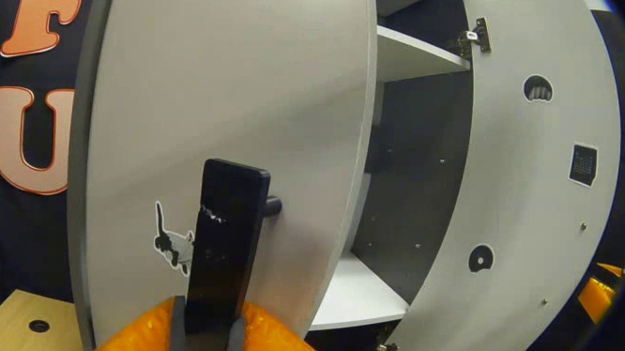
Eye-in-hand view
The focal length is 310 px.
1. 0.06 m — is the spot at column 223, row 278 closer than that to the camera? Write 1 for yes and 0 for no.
0
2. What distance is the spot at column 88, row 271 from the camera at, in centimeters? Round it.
23 cm
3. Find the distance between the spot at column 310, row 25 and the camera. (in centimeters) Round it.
13 cm
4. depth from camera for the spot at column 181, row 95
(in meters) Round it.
0.16 m
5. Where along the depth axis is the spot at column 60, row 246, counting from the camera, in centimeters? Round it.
59 cm
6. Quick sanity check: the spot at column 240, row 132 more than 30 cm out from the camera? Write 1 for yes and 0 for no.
0
